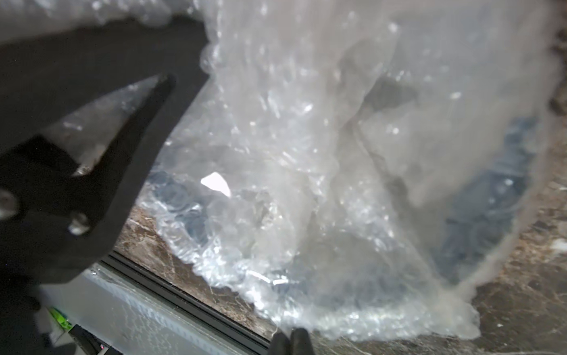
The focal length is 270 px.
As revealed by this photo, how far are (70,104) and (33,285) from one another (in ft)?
0.182

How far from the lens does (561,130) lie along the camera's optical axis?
0.094m

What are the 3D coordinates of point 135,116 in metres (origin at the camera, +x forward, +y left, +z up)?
(0.085, 0.045, 0.017)

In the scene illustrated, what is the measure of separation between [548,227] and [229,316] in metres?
0.281

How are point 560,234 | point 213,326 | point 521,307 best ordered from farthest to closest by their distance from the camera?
point 213,326, point 521,307, point 560,234

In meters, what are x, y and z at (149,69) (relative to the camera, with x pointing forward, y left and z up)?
(0.070, 0.034, 0.025)

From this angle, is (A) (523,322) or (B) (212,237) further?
(A) (523,322)

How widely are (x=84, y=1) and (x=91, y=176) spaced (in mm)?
50

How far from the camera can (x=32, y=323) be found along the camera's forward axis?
7.5cm

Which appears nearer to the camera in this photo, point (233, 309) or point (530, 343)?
point (530, 343)

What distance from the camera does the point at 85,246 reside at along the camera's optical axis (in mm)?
86

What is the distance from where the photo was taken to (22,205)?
0.067 metres

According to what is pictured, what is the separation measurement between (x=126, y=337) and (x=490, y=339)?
0.644 metres

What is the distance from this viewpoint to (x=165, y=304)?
0.353 m

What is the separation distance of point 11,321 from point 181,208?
0.053 metres

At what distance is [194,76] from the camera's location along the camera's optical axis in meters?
0.082

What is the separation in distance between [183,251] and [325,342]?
18.7cm

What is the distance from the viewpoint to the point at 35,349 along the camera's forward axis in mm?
72

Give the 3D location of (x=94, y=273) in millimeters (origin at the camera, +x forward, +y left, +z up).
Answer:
(390, 271, -129)

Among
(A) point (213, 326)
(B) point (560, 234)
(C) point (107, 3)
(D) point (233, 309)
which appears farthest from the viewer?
(A) point (213, 326)

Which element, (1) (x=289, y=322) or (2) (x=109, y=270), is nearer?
(1) (x=289, y=322)

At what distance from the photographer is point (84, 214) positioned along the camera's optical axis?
0.083 meters

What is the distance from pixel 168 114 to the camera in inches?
3.35
